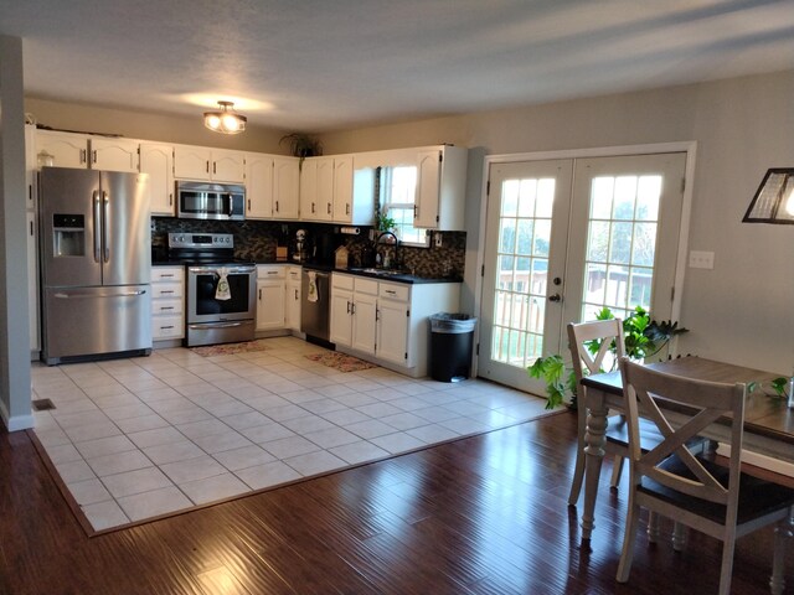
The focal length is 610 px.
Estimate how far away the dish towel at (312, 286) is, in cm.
662.9
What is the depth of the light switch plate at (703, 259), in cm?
393.6
